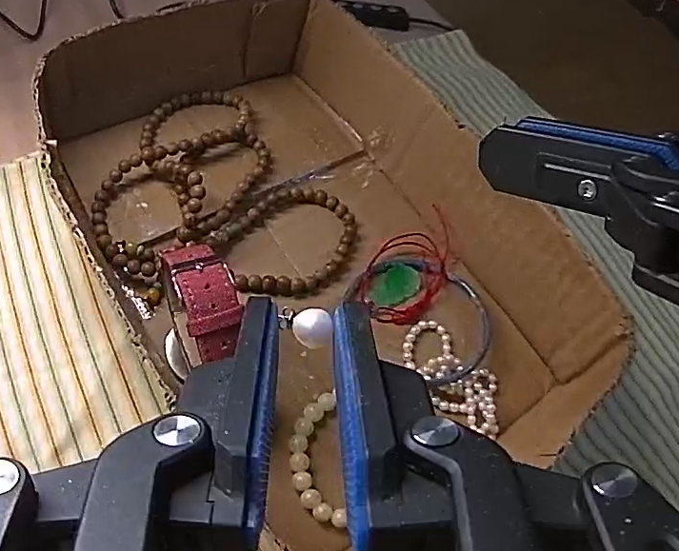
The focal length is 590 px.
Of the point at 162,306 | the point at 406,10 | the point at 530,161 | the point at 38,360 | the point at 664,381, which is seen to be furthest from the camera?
the point at 406,10

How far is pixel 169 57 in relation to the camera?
286 millimetres

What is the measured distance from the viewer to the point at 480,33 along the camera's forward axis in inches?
42.40

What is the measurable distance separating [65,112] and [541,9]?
4.068 ft

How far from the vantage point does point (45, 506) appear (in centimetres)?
6.8

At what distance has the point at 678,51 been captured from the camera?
1297 mm

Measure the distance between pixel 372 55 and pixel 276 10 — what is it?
6.2 centimetres

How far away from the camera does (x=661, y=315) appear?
0.333 metres

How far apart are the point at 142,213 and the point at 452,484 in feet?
0.757

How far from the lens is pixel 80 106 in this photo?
0.272 meters

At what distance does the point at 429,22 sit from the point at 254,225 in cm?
25.7

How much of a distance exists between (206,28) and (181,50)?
1.8 cm

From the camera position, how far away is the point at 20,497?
6.4 cm

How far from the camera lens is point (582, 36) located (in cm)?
118.5

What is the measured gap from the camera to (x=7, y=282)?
239 millimetres

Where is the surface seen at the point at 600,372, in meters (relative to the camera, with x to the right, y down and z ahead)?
(0.113, 0.046, 0.237)

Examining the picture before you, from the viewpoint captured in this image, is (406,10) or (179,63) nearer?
(179,63)

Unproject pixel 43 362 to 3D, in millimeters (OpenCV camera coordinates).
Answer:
(-124, 41, 226)

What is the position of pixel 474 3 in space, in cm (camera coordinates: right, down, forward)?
(29.9, -57.1, 113.6)

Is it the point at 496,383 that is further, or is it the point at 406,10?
the point at 406,10

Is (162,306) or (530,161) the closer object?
(530,161)

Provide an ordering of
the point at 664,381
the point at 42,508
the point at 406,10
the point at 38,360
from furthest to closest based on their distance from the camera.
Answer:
the point at 406,10
the point at 664,381
the point at 38,360
the point at 42,508

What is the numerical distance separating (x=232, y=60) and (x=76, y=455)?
0.750ft
